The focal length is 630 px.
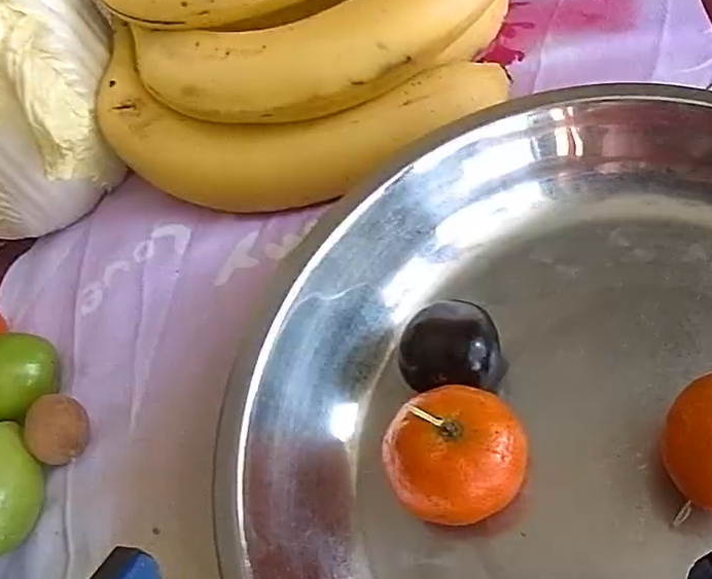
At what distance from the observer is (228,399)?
171 mm

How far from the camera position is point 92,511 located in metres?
0.20

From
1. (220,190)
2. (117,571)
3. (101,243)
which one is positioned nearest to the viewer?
(117,571)

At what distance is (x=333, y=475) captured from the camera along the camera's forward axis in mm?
179

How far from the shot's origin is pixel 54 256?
284 millimetres

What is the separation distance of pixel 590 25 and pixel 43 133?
0.787 feet

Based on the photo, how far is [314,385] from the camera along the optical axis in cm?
18.5

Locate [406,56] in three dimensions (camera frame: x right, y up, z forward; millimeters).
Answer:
(17, 85, 218)

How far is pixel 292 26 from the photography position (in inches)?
8.71

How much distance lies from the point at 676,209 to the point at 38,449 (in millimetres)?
241

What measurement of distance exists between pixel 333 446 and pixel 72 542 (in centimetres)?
10.5

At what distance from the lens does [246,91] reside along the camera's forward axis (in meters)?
0.22

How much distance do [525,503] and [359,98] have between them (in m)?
0.15

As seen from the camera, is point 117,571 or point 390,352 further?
point 390,352

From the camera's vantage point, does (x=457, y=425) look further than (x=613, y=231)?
No

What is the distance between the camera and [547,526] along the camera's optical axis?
15.8cm

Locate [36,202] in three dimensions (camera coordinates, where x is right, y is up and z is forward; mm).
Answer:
(-142, 42, 254)

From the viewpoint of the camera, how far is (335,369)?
0.19 metres

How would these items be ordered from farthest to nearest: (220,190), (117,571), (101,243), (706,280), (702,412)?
(101,243), (220,190), (706,280), (702,412), (117,571)

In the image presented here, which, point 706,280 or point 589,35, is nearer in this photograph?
point 706,280

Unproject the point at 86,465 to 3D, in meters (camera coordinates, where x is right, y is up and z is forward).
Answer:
(-0.100, -0.062, 0.212)

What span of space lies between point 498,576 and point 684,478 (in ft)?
0.19

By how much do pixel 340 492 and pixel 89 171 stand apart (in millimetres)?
187
